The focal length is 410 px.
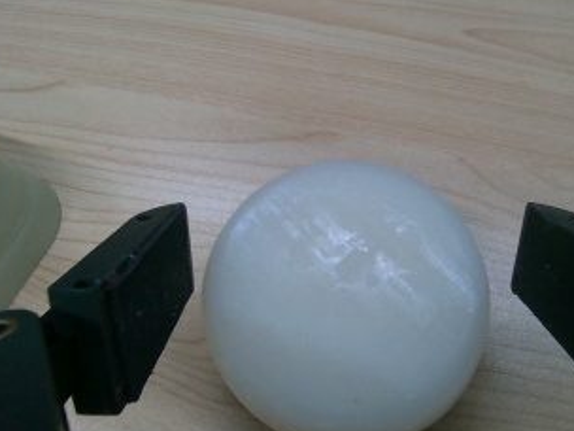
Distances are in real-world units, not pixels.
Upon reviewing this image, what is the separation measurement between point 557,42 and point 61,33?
0.688 ft

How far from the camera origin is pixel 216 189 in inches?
5.65

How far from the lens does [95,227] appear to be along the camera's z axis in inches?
5.61

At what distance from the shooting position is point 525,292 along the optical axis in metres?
0.088

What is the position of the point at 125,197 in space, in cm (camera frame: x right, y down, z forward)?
(-5.5, -0.6, 14.6)

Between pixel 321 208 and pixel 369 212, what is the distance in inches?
0.43

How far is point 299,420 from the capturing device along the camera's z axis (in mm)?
82

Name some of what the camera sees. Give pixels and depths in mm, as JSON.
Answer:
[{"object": "white ball", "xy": [346, 297], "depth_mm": 85}]

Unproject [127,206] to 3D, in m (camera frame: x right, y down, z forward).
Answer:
(-0.054, -0.003, 0.145)

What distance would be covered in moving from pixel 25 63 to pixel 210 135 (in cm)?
9.2

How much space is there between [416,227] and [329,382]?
0.124ft

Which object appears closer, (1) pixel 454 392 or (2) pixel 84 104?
(1) pixel 454 392

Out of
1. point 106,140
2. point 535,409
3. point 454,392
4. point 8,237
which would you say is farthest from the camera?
point 106,140

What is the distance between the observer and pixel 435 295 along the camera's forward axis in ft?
0.276

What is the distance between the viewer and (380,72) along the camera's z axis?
158 millimetres

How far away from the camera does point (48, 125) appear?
0.164 metres

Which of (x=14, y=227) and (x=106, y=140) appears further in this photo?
(x=106, y=140)

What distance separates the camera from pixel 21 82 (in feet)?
0.576
